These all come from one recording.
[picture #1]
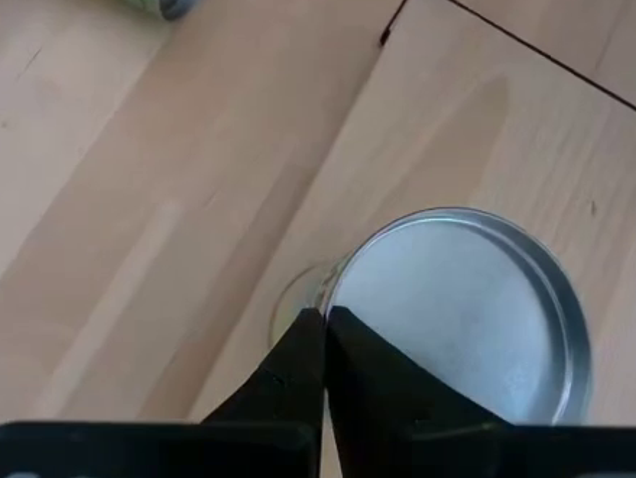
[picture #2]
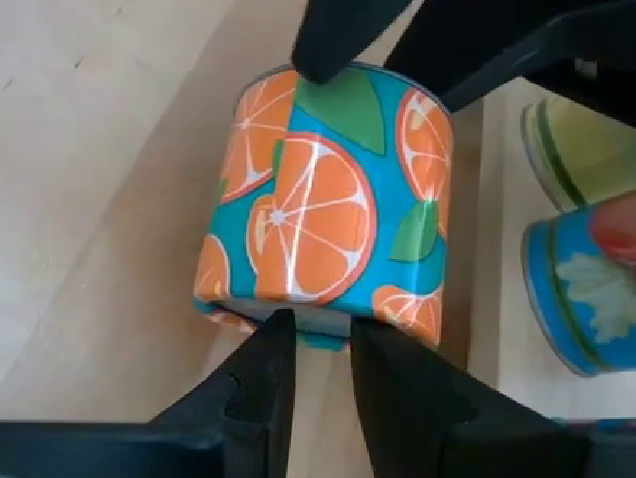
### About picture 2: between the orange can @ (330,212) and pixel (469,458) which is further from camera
the orange can @ (330,212)

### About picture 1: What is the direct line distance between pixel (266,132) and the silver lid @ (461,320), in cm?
16.9 cm

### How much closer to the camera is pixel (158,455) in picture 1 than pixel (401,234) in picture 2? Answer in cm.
6.4 cm

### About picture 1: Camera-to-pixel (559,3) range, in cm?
32.2 cm

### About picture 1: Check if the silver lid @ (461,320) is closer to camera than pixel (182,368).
yep

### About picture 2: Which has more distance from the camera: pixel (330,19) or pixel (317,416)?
pixel (317,416)

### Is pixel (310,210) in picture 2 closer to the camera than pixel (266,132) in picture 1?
yep

